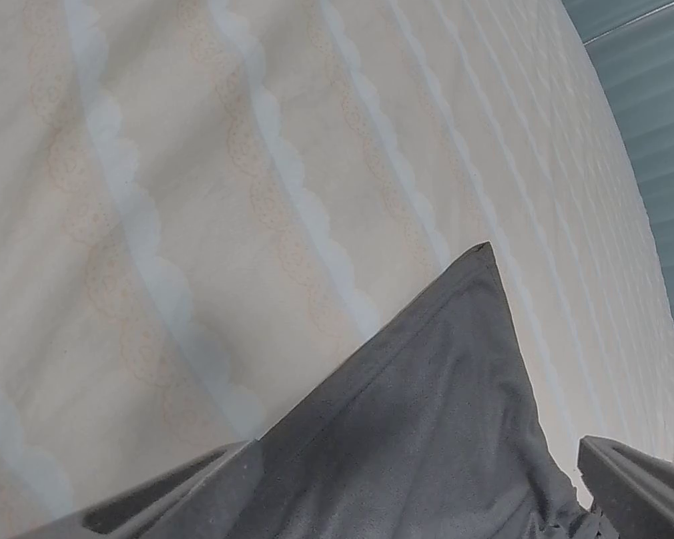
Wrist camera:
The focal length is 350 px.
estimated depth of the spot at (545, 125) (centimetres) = 38
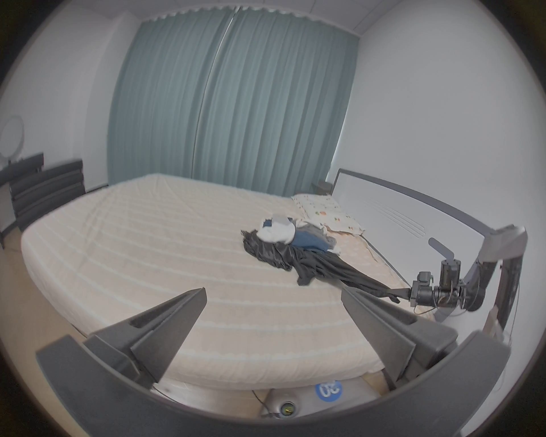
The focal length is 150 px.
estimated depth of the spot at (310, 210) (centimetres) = 110
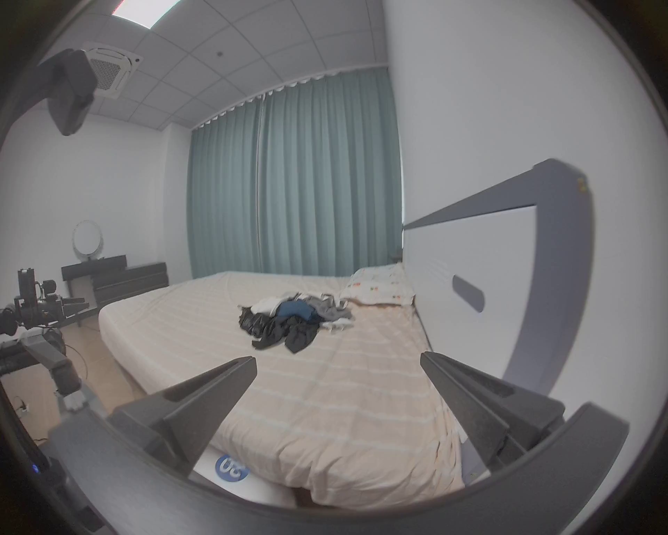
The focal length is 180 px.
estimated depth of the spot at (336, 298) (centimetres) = 86
